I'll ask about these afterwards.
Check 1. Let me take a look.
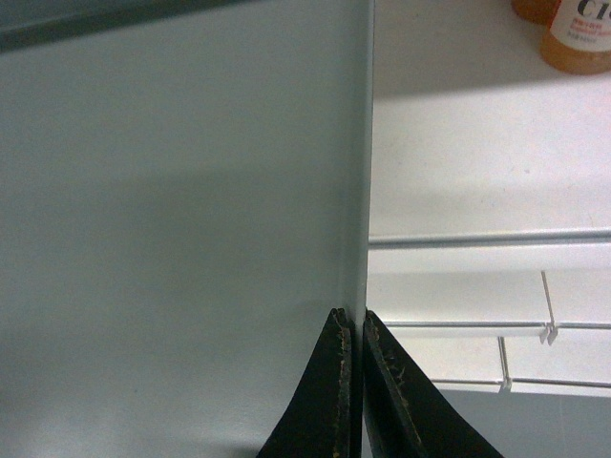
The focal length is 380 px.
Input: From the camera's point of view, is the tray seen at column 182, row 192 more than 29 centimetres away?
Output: no
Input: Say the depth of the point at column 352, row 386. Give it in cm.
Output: 8 centimetres
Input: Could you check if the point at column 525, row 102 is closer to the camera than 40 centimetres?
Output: yes
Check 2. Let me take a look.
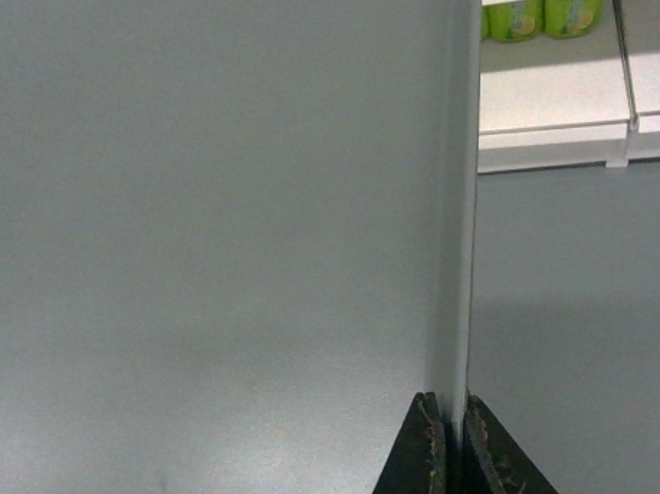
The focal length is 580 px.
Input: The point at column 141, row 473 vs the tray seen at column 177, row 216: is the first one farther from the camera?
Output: no
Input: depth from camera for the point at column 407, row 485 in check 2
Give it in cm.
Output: 7 centimetres
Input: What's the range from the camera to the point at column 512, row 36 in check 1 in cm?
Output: 34 centimetres
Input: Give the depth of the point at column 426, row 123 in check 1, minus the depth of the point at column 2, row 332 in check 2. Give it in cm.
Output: 17 centimetres
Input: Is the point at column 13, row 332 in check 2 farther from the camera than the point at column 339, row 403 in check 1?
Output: yes
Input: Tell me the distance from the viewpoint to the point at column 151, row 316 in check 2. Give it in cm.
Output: 13 centimetres
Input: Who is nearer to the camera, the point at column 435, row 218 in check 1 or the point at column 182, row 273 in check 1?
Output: the point at column 182, row 273 in check 1
